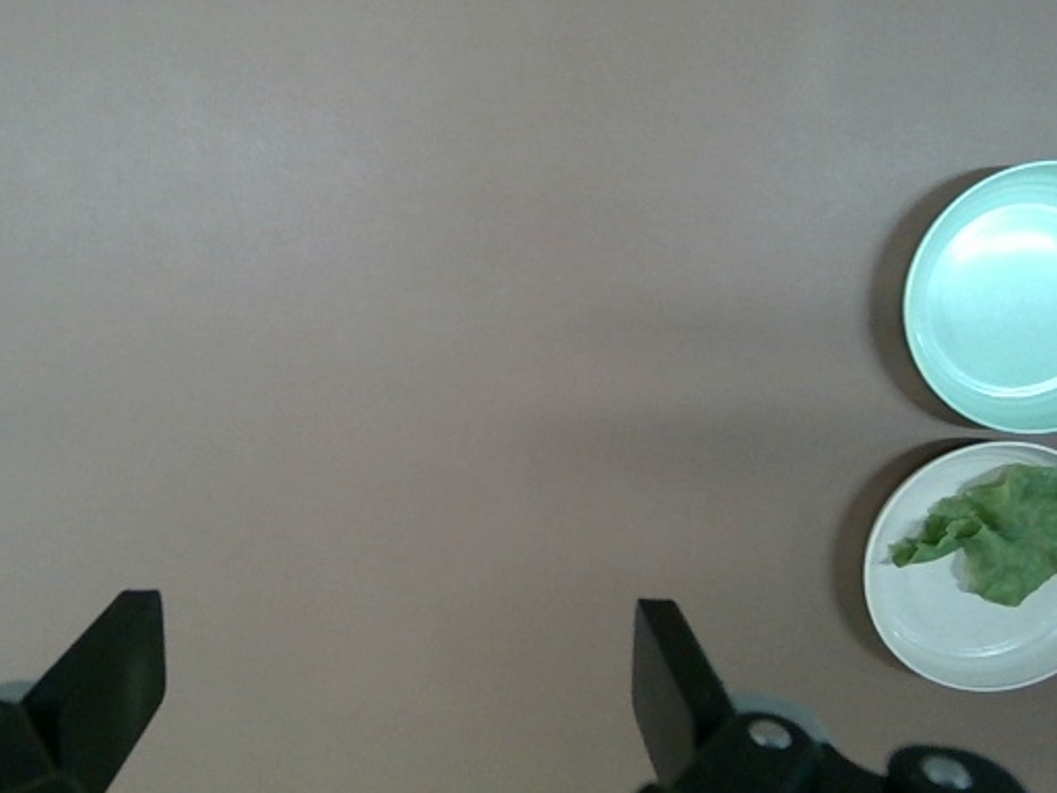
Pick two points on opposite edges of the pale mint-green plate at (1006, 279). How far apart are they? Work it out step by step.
Physical size ≈ 18.8 cm
Edges: (1003, 172), (1003, 428)
Size in pixels = 428 - 172 = 256 px
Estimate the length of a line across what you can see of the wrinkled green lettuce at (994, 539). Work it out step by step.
Physical size ≈ 9.5 cm
Edges: (970, 490), (1023, 597)
Size in pixels = sqrt((1023 - 970)^2 + (597 - 490)^2) = 119 px
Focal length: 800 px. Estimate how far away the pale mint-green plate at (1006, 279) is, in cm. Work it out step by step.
Distance from the camera = focal length * physical size / size in pixels = 800 * 18.8 / 256 = 58.8 cm
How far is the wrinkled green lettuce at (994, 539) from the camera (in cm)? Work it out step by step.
Distance from the camera = focal length * physical size / size in pixels = 800 * 9.5 / 119 = 63.9 cm
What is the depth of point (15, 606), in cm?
64.2
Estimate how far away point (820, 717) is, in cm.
64.4
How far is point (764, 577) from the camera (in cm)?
63.0
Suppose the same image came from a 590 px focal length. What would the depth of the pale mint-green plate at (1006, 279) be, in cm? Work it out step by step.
Distance from the camera = focal length * physical size / size in pixels = 590 * 18.8 / 256 = 43.3 cm
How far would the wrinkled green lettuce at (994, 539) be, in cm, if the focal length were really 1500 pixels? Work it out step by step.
Distance from the camera = focal length * physical size / size in pixels = 1500 * 9.5 / 119 = 119.7 cm
